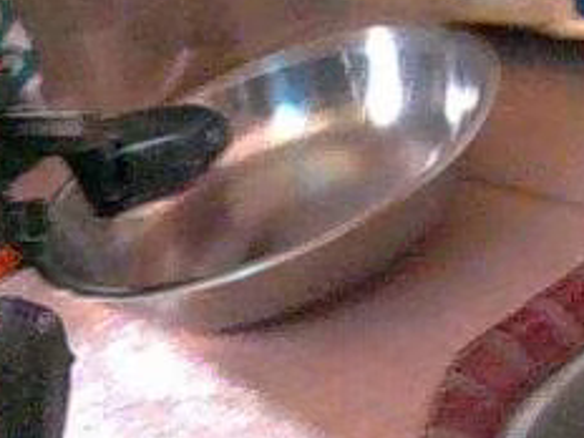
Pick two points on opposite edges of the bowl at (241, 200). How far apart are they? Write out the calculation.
Actual size ≈ 14.8 cm
Edge pixels: (54, 281), (493, 93)
Size in pixels = sqrt((493 - 54)^2 + (281 - 93)^2) = 478 px
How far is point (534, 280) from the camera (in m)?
0.293
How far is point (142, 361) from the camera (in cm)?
27.2
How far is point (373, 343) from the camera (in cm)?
28.2
